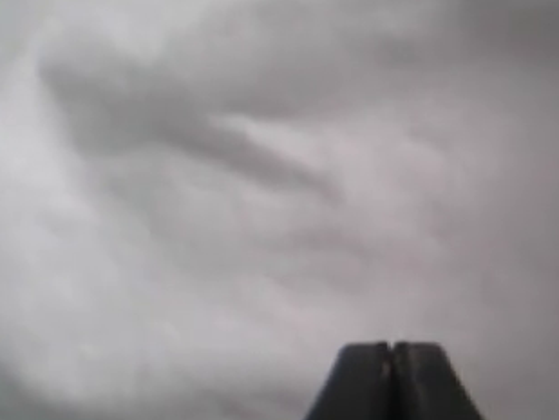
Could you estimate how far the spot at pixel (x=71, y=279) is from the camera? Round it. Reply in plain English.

The spot at pixel (x=71, y=279) sits about 24 cm away.

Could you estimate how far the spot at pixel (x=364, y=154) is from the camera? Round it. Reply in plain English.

The spot at pixel (x=364, y=154) sits about 23 cm away.

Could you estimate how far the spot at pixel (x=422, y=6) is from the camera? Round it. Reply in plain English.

The spot at pixel (x=422, y=6) sits about 22 cm away.

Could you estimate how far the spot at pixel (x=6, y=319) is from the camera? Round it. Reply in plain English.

The spot at pixel (x=6, y=319) sits about 25 cm away.

